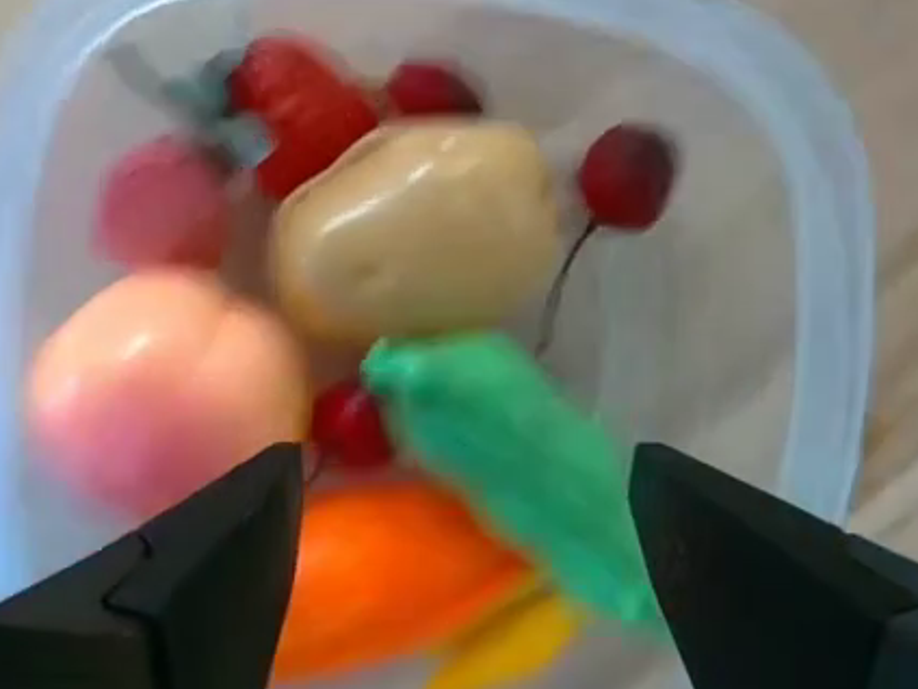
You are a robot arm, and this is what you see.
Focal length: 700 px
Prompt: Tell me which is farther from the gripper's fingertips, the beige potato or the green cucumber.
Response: beige potato

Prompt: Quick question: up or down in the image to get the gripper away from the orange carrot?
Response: up

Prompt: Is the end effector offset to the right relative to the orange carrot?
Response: Yep

